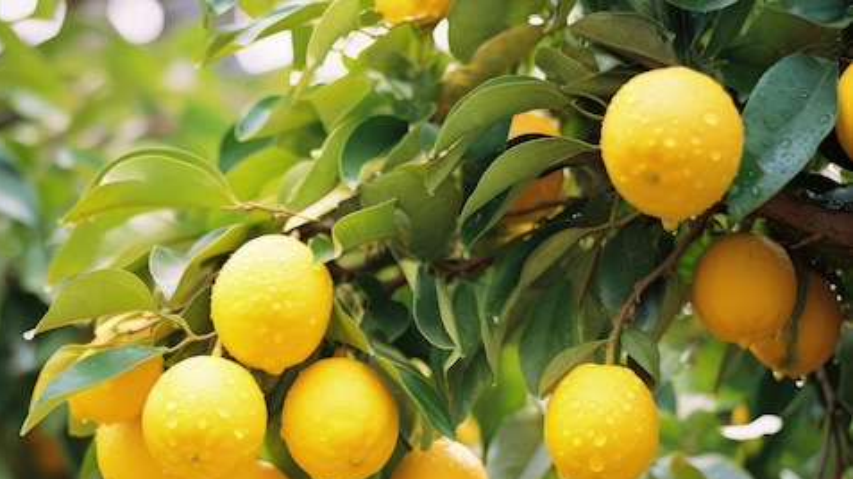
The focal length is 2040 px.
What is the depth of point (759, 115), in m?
0.940
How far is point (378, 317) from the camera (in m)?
1.070
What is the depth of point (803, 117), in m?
0.935
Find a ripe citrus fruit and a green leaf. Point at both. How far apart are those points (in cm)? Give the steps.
Ripe citrus fruit: pixel (671, 142), depth: about 90.2 cm
Green leaf: pixel (152, 183), depth: about 105.4 cm
Gap in the image plane: about 23.9 cm
Depth gap = 105.4 - 90.2 = 15.2 cm
Distance = sqrt(gap in the image plane^2 + depth gap^2) = sqrt(23.9^2 + 15.2^2) = 28.3 cm
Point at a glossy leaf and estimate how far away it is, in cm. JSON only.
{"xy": [784, 127], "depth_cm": 93.7}
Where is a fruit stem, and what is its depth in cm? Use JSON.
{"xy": [651, 279], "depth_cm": 100.6}
